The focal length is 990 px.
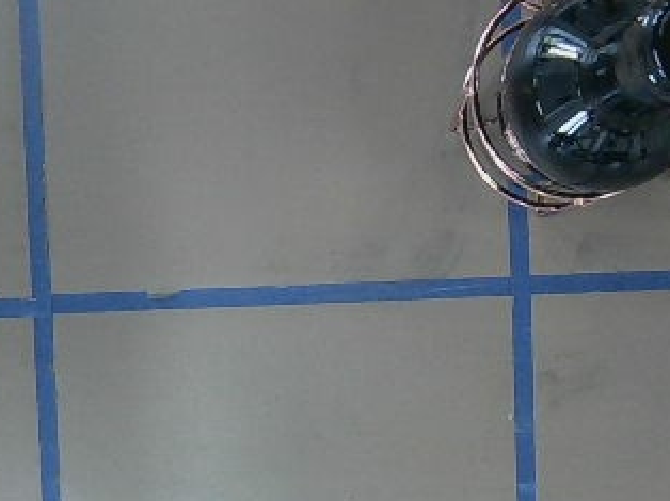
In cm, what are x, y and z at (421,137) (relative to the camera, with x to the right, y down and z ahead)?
(4.4, -5.7, 50.8)

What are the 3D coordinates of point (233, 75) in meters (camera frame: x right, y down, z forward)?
(-0.051, -0.088, 0.515)

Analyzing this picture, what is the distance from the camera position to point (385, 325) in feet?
1.66

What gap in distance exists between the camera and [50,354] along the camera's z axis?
1.692 ft

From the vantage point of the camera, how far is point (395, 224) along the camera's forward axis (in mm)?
507

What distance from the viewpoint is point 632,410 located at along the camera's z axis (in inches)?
19.57

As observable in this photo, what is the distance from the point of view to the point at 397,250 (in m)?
0.51

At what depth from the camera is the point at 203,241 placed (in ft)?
1.68

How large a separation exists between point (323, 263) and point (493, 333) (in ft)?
0.31

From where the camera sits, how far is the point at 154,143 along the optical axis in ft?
1.69

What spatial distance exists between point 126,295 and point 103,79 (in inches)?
4.32

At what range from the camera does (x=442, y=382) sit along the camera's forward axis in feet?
1.65

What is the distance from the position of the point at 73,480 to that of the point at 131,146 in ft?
0.57

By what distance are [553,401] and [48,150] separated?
288 mm

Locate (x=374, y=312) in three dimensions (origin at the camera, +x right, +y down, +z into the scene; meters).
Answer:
(0.020, 0.032, 0.507)

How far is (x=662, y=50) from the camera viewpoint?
0.25 metres

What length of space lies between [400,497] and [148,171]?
0.692ft

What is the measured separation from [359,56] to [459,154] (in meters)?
0.07
